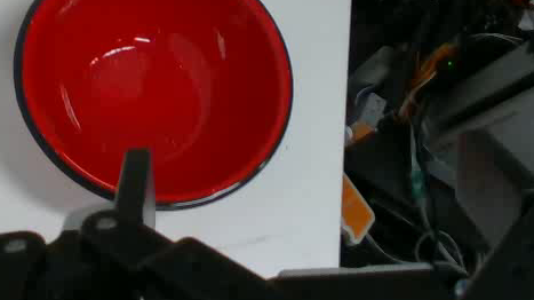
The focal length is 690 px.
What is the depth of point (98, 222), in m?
0.13
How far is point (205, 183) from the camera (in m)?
0.38
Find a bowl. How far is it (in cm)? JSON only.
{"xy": [154, 76], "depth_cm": 42.7}
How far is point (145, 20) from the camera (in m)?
0.42
